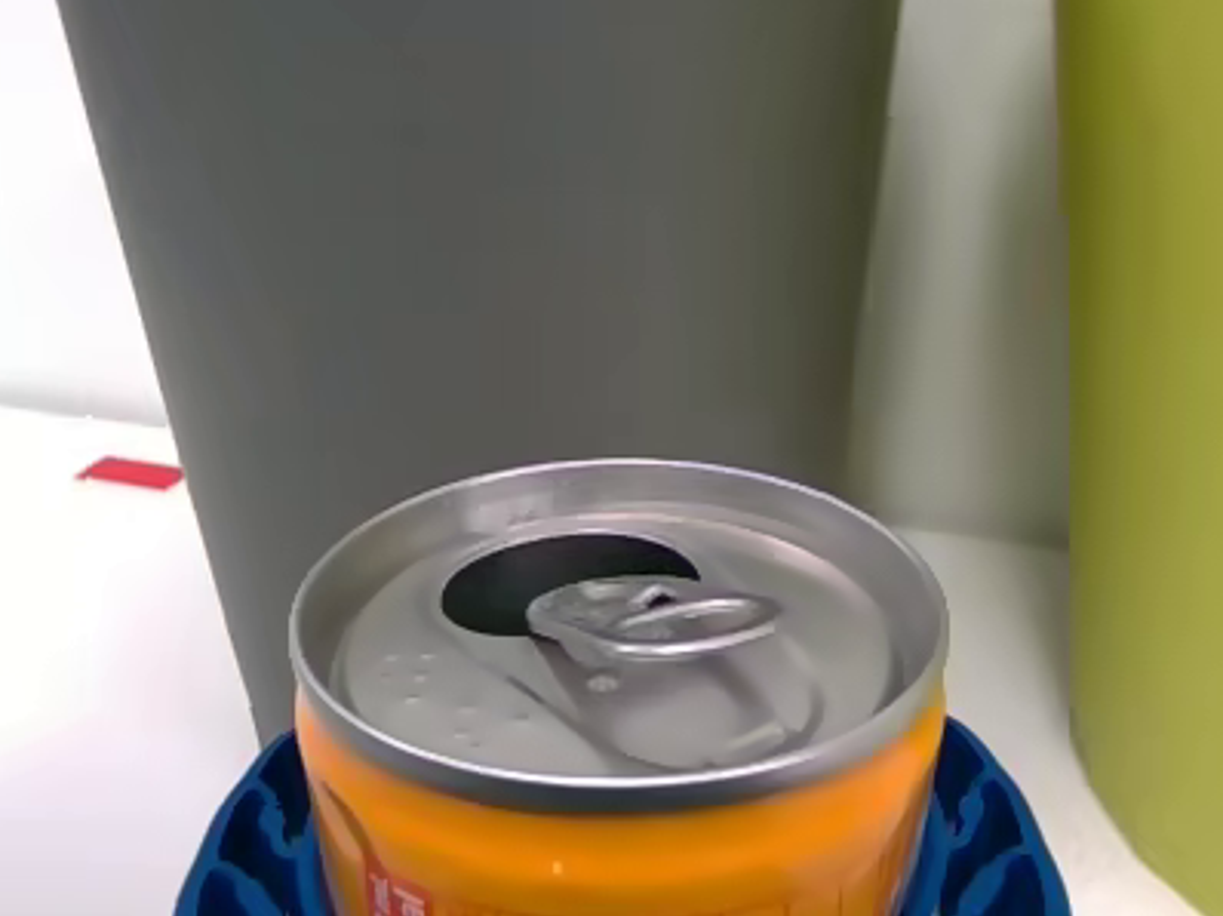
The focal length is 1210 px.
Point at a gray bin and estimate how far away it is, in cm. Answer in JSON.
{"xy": [379, 124], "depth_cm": 21.0}
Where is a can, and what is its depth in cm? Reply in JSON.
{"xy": [625, 828], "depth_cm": 9.0}
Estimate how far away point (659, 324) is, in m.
0.234
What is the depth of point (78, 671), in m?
0.351
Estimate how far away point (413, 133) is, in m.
0.210
